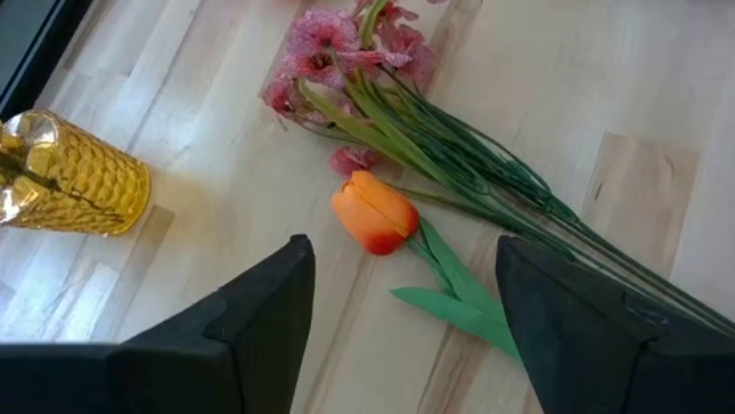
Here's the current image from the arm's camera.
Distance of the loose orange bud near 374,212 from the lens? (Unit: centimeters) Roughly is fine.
That's 22 centimeters.
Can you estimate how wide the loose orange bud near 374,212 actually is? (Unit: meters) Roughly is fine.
It measures about 0.04 meters.
